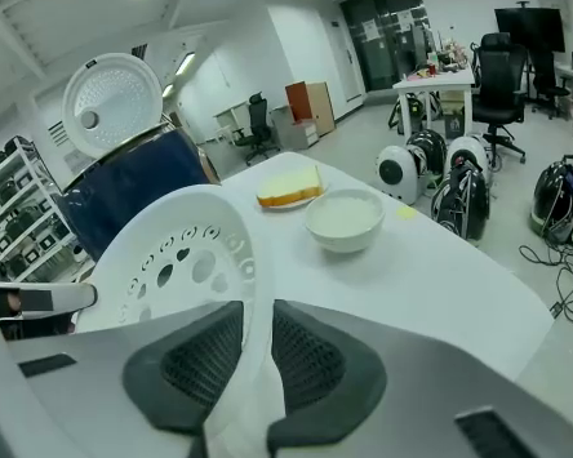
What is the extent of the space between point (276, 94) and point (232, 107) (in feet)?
3.634

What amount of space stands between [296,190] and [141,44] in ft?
12.238

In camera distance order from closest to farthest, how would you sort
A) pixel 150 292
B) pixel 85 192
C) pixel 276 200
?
pixel 150 292, pixel 85 192, pixel 276 200

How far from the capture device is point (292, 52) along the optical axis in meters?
2.458

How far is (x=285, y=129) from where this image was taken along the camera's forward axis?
302.0 centimetres

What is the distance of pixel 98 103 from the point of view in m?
0.282

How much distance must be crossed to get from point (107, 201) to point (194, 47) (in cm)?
532.0

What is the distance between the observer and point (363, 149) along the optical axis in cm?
232.2

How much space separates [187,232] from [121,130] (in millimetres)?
436

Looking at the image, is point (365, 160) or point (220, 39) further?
point (220, 39)

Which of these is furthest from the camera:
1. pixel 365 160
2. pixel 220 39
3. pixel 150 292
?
pixel 220 39

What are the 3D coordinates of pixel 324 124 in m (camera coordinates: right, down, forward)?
(0.703, -1.795, 3.107)

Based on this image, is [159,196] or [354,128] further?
[354,128]

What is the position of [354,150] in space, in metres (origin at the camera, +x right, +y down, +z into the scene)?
(0.898, -0.994, 2.368)

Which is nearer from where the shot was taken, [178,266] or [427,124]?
[178,266]

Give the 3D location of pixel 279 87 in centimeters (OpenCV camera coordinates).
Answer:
(-6.3, -246.1, 288.1)

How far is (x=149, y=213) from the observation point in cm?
14.3

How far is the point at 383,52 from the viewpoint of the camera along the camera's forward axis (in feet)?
10.415

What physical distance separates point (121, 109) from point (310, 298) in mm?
566

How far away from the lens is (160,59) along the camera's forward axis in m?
2.838

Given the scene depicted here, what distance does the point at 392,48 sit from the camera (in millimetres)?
3007

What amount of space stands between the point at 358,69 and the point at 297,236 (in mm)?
5381

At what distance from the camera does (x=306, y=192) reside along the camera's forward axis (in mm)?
346
